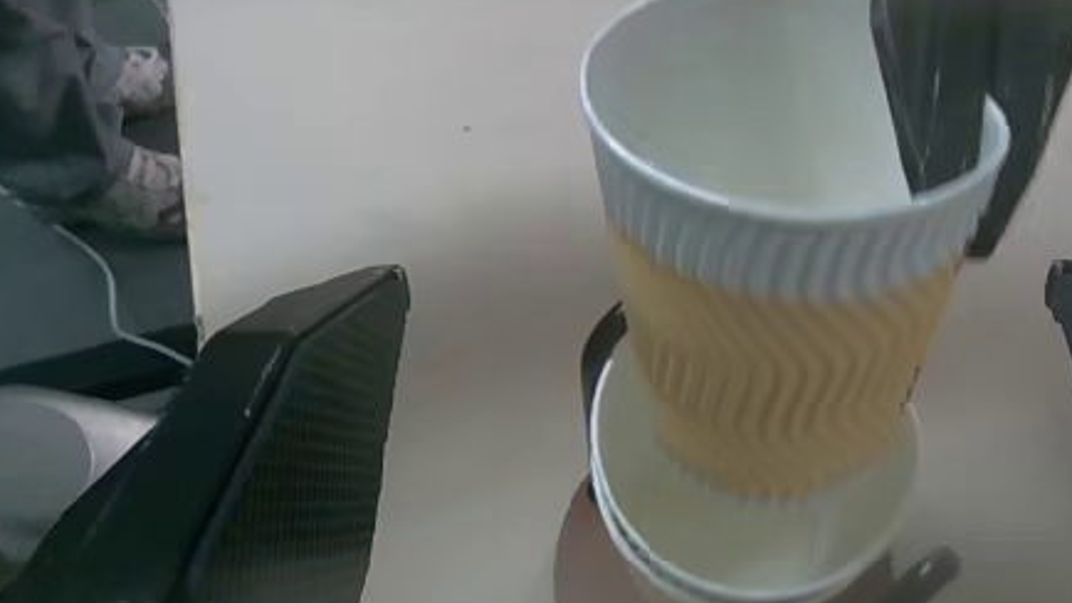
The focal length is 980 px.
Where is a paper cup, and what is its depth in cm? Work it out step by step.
Position in the image: (752, 562)
Opposite edges: (591, 461), (893, 536)
Size in pixels = √((893 − 591)² + (536 − 461)²) = 311 px
Physical size ≈ 6.6 cm
Depth = focal length × physical size ÷ size in pixels = 980 × 6.6 ÷ 311 = 20.8 cm
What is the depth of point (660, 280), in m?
0.162
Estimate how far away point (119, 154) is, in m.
1.217
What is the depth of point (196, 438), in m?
0.065
